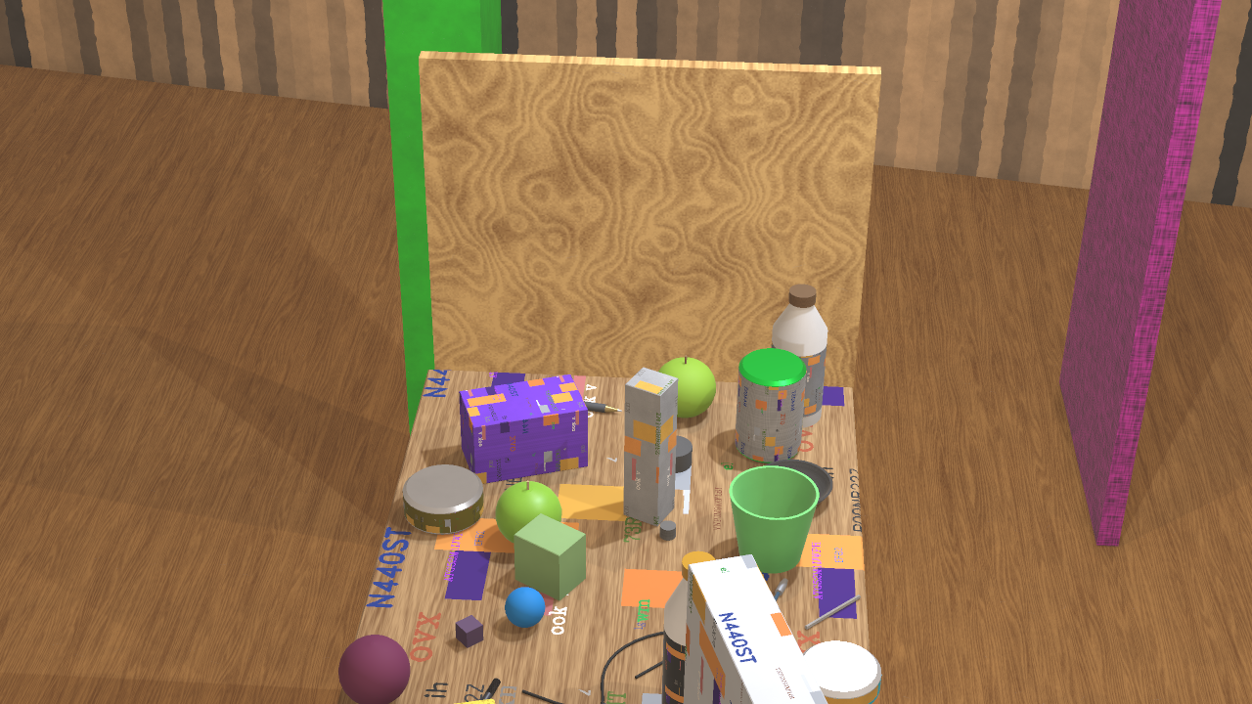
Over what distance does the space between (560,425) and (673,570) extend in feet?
0.712

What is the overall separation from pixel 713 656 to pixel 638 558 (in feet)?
1.277

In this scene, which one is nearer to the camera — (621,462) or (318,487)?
(621,462)

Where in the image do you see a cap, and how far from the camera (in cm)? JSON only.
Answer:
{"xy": [667, 530], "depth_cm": 200.9}

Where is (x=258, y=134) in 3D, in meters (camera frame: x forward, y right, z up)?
(4.818, -0.921, 0.546)

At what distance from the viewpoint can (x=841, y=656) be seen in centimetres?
170.4

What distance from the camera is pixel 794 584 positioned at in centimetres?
195.8

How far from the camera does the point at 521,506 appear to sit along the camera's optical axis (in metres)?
1.968

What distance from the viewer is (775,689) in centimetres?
151.9

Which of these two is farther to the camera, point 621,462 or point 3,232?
point 3,232

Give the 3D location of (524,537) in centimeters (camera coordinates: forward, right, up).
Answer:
(192.4, -10.1, -18.6)

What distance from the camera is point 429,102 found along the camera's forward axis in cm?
221.1

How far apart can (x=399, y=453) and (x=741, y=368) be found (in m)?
1.688

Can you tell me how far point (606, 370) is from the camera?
7.859 feet

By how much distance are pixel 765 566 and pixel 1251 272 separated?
2.670 m

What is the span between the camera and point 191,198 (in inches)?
178.46

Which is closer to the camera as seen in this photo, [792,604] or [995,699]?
[792,604]

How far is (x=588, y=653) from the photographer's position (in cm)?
186.7
